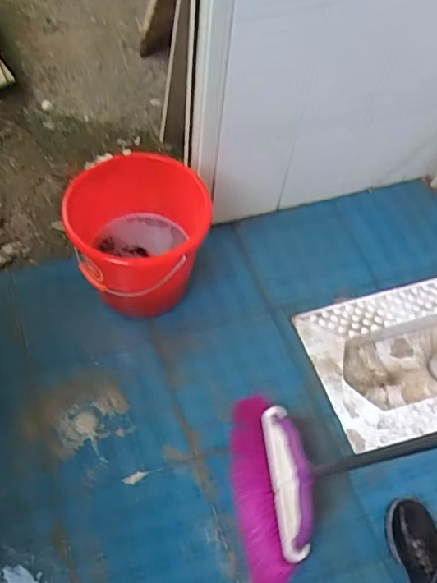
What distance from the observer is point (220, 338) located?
3.962 ft

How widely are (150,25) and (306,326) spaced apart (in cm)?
103.9

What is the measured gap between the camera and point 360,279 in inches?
52.77

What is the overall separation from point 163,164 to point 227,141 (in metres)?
0.30

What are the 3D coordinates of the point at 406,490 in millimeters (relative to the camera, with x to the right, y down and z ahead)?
(385, 413, 1063)

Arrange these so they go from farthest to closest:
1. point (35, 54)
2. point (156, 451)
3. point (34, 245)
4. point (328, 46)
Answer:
point (35, 54)
point (34, 245)
point (328, 46)
point (156, 451)

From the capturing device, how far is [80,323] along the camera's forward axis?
120.7 centimetres

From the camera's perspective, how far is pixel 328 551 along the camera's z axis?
3.245ft

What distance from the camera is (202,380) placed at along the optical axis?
1154mm

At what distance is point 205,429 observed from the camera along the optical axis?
1.09 meters

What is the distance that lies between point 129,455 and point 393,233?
0.90m

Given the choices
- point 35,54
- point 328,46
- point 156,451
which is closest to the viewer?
point 156,451

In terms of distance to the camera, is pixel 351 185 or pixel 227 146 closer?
pixel 227 146

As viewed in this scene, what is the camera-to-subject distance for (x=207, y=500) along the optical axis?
1013 mm

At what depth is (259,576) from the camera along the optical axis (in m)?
0.95

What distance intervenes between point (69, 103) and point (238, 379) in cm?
103.1

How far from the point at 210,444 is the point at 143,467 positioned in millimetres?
149

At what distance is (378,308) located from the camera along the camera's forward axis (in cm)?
130.6

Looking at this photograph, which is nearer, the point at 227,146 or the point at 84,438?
the point at 84,438

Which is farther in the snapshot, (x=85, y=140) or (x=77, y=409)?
(x=85, y=140)

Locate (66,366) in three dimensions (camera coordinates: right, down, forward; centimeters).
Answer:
(-34.4, 17.2, 114.7)

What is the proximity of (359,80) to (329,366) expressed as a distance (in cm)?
66.6

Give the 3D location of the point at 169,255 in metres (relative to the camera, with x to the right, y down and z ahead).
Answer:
(-0.097, -0.066, 1.022)
